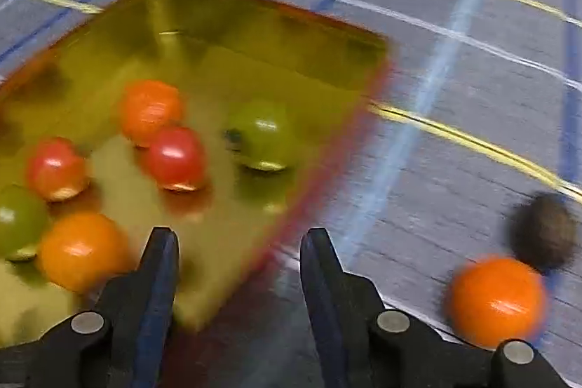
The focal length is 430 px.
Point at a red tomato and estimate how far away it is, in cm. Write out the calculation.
Pixel: (176, 157)
Opposite edges: (174, 125), (174, 190)
Apparent span = 190 - 125 = 65 px
Actual span ~ 3.1 cm
Depth = focal length * actual span / apparent span = 430 * 3.1 / 65 = 20.5 cm
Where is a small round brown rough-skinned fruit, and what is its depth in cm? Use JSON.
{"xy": [542, 227], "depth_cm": 14.9}
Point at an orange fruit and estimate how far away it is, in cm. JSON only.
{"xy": [83, 249], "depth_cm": 16.5}
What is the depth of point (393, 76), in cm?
26.6
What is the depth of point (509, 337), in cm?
12.5
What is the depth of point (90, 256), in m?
0.165
